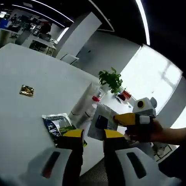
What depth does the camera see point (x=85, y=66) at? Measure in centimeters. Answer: approx. 334.8 centimeters
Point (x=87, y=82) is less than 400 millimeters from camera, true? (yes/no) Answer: no
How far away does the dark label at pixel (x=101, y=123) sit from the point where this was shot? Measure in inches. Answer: approx. 5.1 inches
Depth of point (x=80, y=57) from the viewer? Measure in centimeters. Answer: approx. 353.0 centimeters
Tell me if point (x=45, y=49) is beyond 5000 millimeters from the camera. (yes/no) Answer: no
